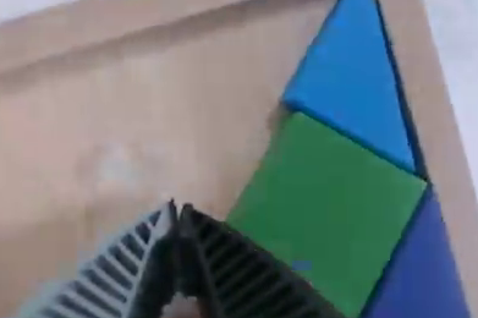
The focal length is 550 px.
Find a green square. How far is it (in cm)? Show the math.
Pixel: (324, 203)
Endpoints: (255, 174), (392, 252)
Apparent size = sqrt((392 - 255)^2 + (252 - 174)^2) = 158 px
Real size: about 3.5 cm
Depth = focal length * real size / apparent size = 550 * 3.5 / 158 = 12.2 cm
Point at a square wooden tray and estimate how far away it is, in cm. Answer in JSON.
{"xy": [20, 138], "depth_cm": 12.2}
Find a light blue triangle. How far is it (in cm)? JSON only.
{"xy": [342, 86], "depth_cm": 12.3}
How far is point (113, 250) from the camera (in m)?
0.104
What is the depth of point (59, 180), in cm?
12.3
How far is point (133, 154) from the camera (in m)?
0.125
